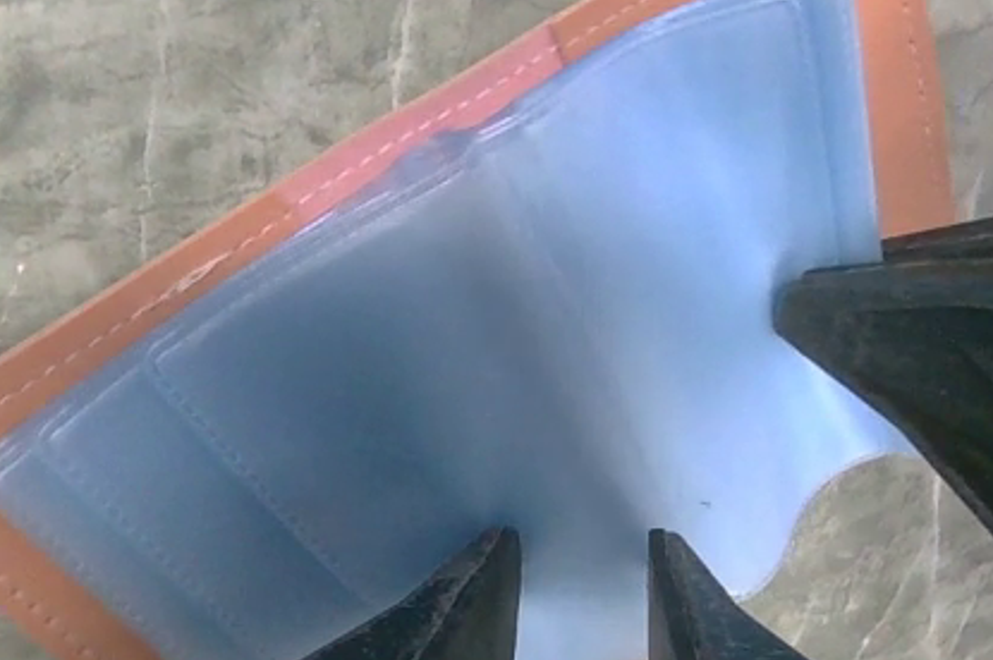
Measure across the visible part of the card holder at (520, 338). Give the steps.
Actual size ≈ 13.3 cm
Edges: (156, 647), (873, 183)
Size in pixels = √((873 - 156)² + (647 - 183)²) = 854 px
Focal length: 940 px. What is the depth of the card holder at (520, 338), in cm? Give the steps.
Distance = focal length × actual size / size in pixels = 940 × 13.3 / 854 = 14.6 cm
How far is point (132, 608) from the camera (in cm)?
12.9
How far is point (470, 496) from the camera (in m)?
0.143
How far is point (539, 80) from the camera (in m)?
0.131
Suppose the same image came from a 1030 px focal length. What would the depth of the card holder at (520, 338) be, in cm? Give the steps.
Distance = focal length × actual size / size in pixels = 1030 × 13.3 / 854 = 16.0 cm
